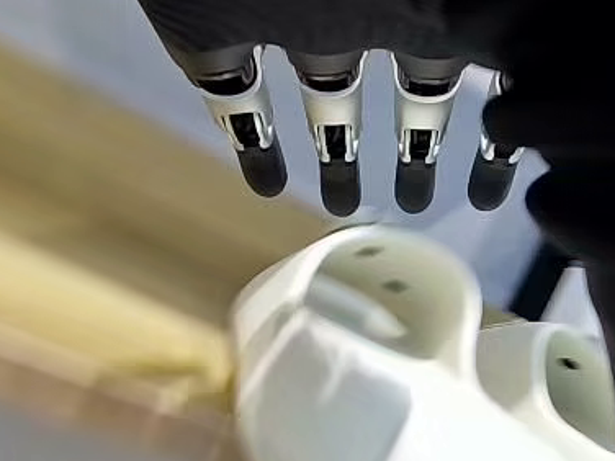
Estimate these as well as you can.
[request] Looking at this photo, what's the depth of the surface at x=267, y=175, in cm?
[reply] 16.7 centimeters
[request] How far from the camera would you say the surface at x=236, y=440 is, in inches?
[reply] 5.4 inches
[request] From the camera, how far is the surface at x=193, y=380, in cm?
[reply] 15.4 centimeters
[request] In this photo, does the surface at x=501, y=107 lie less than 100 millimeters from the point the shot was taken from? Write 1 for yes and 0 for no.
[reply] 1
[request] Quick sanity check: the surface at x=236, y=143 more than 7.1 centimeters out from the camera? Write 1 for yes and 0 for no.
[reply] 1
